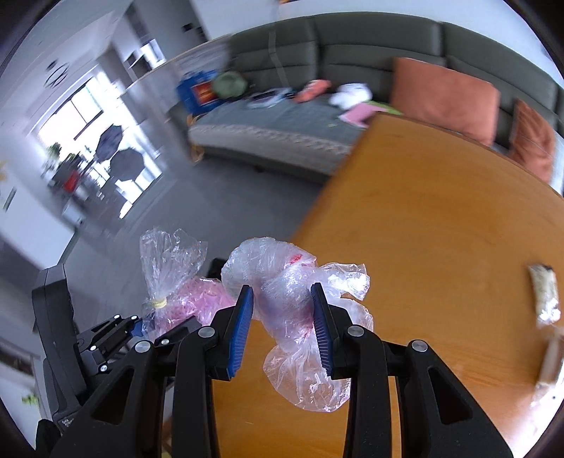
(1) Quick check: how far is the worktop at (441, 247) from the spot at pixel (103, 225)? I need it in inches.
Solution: 111.9 inches
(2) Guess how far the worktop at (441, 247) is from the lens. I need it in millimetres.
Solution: 223 millimetres
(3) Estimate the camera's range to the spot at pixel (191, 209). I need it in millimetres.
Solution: 1458 millimetres
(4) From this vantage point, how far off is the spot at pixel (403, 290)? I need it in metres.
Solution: 0.213 metres
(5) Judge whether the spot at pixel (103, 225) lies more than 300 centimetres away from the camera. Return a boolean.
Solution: false
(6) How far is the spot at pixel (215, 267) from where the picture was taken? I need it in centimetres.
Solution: 86.3 centimetres
